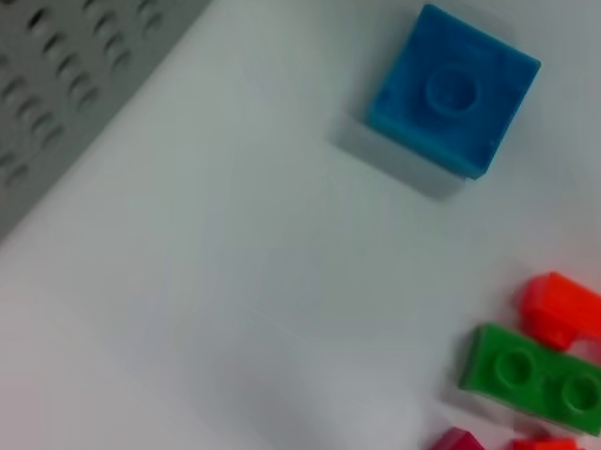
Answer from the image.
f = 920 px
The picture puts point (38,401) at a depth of 212 millimetres.
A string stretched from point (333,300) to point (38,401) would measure 71 millimetres.
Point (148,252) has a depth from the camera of 218 millimetres.
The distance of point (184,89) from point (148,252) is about 41 millimetres.
